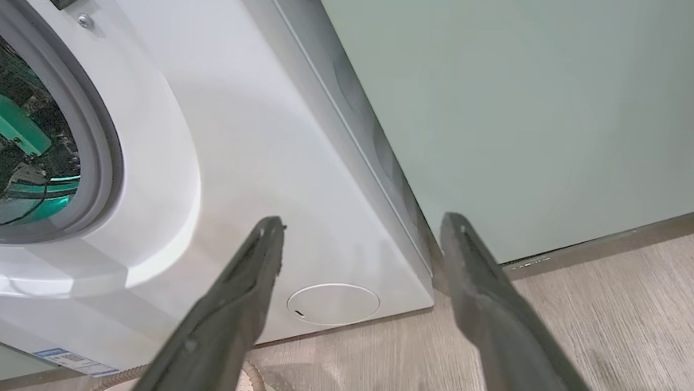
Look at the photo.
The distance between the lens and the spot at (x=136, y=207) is 15 in.
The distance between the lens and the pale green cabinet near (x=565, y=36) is 9 in.
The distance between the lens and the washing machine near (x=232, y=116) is 11 in.
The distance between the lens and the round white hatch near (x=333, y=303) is 19 in.
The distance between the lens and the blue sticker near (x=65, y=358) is 24 in.
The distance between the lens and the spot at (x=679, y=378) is 15 in.
